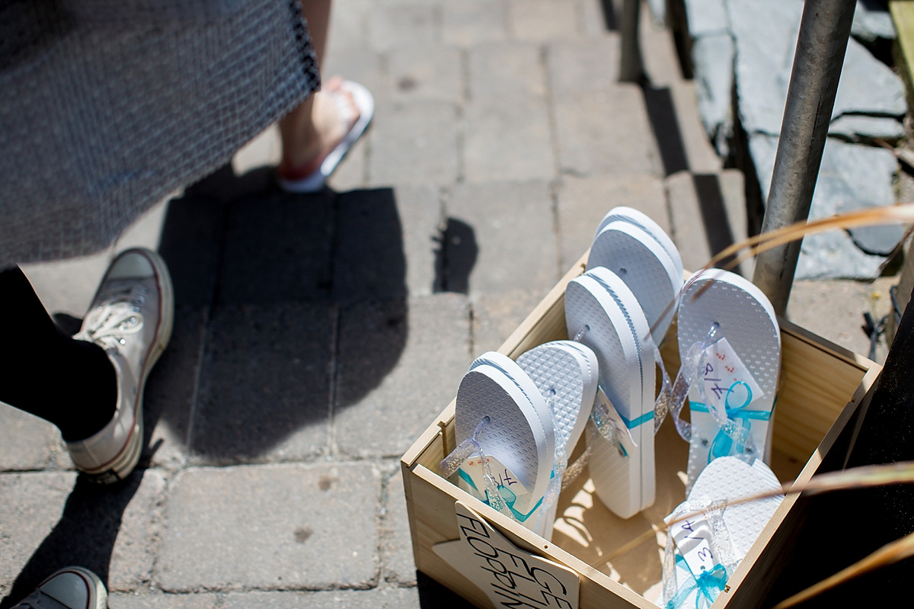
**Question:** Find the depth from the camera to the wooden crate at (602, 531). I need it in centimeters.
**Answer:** Depth: 106.2 centimeters.

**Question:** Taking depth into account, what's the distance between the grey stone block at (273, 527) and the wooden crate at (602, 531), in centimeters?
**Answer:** Close to 31.5 centimeters.

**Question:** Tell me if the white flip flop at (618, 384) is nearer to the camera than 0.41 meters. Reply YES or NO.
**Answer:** NO

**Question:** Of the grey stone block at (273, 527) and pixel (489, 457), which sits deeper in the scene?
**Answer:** The grey stone block at (273, 527) lies farther out.

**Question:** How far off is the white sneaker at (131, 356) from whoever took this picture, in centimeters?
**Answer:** I'd estimate 118.5 centimeters.

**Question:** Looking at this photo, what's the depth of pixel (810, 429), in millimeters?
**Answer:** Approximately 1060 millimeters.

